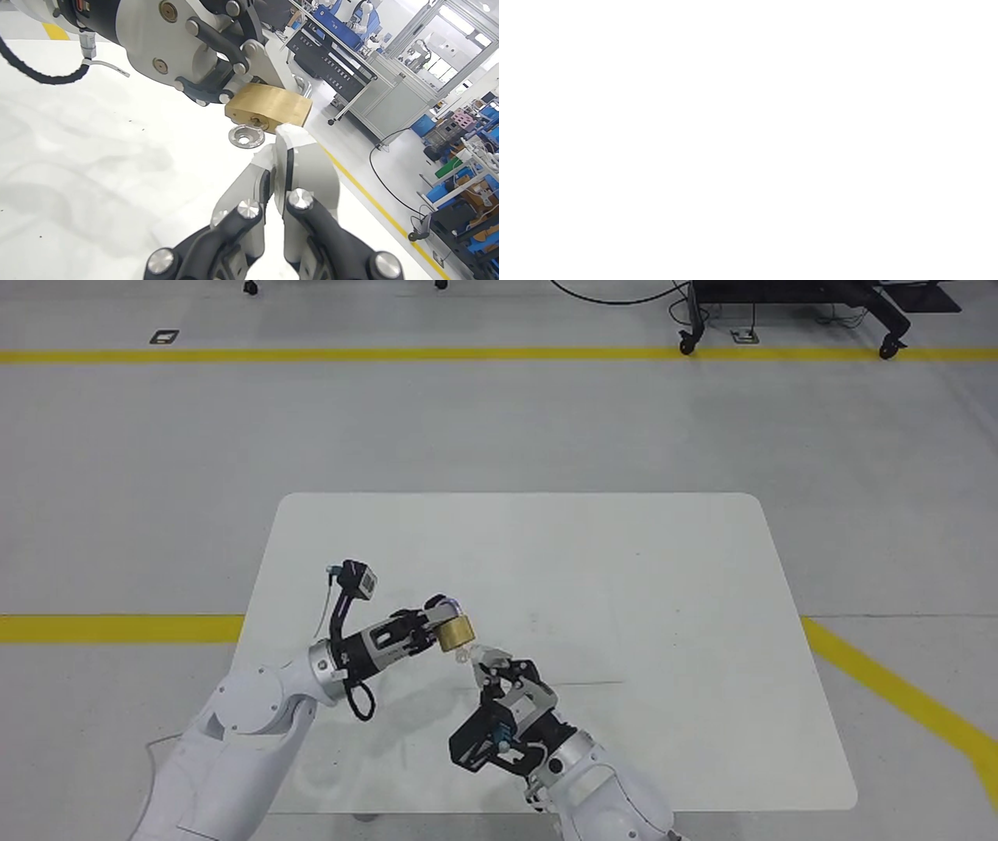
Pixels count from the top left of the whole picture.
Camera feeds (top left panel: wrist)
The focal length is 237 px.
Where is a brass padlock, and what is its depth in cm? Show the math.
Location: (269, 106)
Endpoints: (261, 129), (273, 86)
Size in the image = sqrt((273 - 261)**2 + (129 - 86)**2) = 45 px
True size ~ 3.4 cm
Depth = focal length * true size / size in the image = 237 * 3.4 / 45 = 17.9 cm
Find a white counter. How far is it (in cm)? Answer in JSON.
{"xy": [45, 199], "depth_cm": 23.8}
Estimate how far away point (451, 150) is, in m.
4.468
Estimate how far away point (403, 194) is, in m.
2.530
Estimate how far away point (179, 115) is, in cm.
43.3
